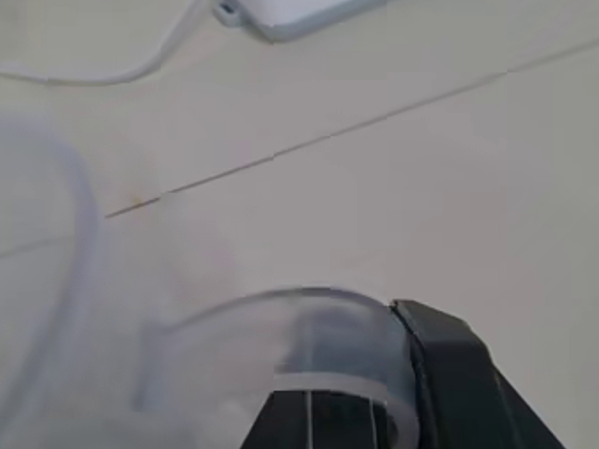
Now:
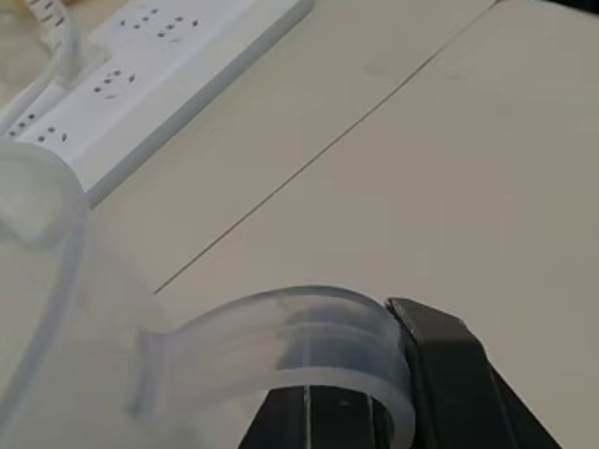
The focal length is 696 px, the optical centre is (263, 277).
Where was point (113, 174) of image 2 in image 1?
[356, 2]
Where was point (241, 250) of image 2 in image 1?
[484, 104]
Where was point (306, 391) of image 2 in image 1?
on the gripper
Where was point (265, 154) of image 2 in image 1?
[520, 32]
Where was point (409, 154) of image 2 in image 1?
out of view
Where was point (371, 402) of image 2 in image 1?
on the gripper
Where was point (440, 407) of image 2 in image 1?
on the gripper
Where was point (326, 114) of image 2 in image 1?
[590, 15]
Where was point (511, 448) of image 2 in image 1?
on the gripper
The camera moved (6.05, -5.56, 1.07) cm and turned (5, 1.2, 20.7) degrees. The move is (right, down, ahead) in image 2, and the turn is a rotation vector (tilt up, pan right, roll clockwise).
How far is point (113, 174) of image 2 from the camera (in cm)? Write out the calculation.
In image 1: (356, 2)
Lens distortion: small
Corrected for the turn = (356, 2) rotated by (-5, -1.2, -20.7) degrees = (250, 57)
Disparity in x = 250 - 113 = 137 px
Pixels from centre = 250 - 263 = -13 px
Depth = (focal length · move right - pixels from centre · move ahead) / disparity = (696 · 6.05 - (-13) · 1.07) / 137 = (4210.8 - (-13.91)) / 137 = 4224.71 / 137 = 30.8 cm
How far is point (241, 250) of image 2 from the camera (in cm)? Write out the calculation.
In image 1: (484, 104)
Lens distortion: small
Corrected for the turn = (484, 104) rotated by (-5, -1.2, -20.7) degrees = (401, 105)
Disparity in x = 401 - 241 = 160 px
Pixels from centre = 401 - 263 = 138 px
Depth = (focal length · move right - pixels from centre · move ahead) / disparity = (696 · 6.05 - 138 · 1.07) / 160 = (4210.8 - 147.66) / 160 = 4063.14 / 160 = 25.4 cm
